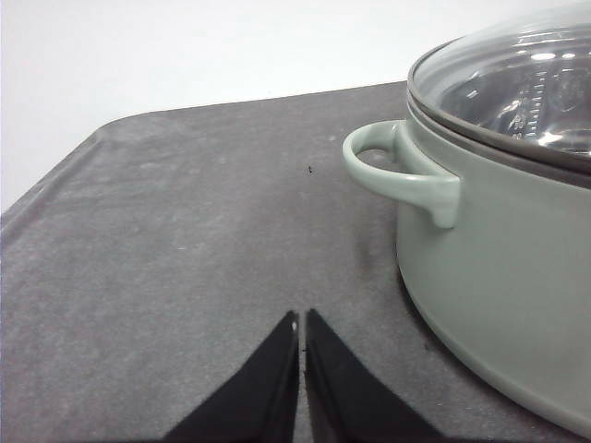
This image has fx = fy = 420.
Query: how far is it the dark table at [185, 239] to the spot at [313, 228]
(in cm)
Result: 12.0
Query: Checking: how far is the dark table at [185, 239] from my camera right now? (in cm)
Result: 39.0
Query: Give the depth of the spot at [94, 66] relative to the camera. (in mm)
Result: 713
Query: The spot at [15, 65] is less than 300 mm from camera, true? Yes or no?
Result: no
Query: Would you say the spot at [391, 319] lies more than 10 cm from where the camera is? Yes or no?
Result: yes
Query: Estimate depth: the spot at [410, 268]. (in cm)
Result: 24.0
